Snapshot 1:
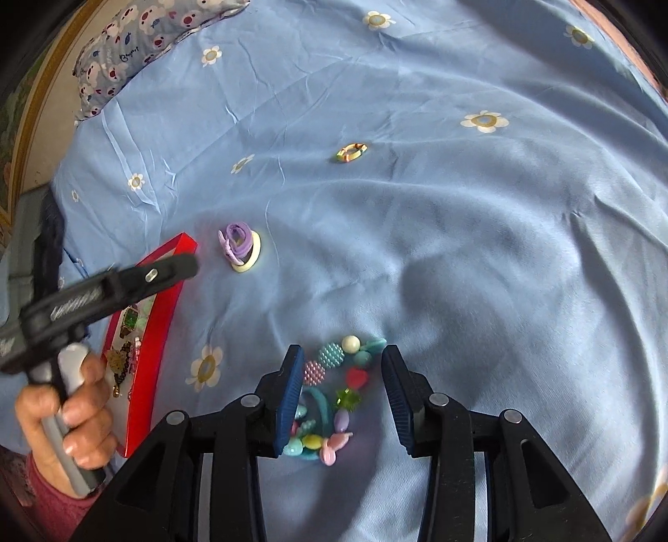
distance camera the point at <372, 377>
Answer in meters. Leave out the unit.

0.114

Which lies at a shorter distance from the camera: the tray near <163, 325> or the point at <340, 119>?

tray near <163, 325>

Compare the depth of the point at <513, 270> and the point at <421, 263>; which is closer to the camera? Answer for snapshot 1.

point at <513, 270>

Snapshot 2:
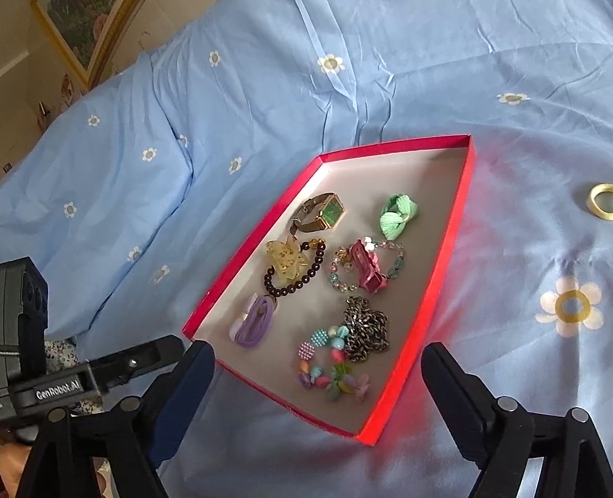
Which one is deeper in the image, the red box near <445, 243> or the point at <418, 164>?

point at <418, 164>

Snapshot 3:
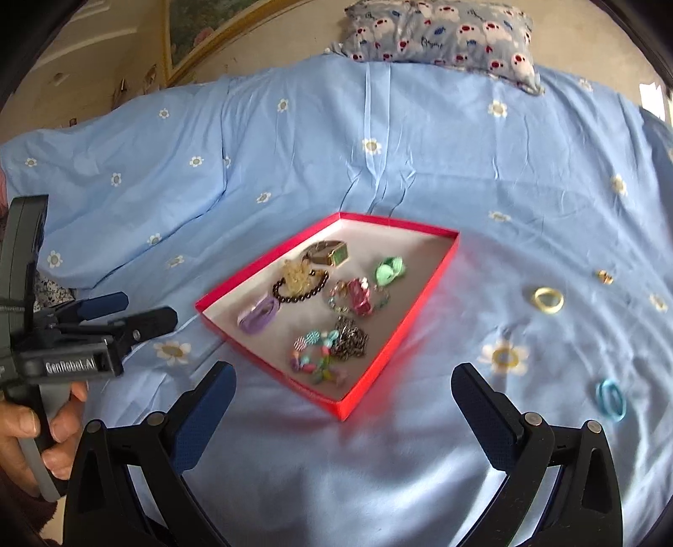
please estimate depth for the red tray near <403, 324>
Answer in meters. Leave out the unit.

0.208

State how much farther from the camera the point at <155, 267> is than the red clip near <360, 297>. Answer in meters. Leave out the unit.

0.212

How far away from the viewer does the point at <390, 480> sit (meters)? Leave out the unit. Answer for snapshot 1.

0.084

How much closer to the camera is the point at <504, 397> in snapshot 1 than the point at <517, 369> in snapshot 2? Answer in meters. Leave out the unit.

0.031

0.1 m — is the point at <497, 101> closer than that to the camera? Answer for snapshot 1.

nope

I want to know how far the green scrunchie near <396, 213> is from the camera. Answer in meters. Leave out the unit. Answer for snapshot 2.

0.237

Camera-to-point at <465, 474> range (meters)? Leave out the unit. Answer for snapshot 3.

0.107

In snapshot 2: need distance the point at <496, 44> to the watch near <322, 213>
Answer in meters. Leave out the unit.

0.400

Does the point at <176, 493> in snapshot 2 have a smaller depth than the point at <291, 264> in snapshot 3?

yep

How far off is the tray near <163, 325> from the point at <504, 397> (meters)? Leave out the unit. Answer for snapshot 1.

0.304

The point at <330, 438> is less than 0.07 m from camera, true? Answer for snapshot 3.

nope

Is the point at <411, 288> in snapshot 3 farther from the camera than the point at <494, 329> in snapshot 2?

yep

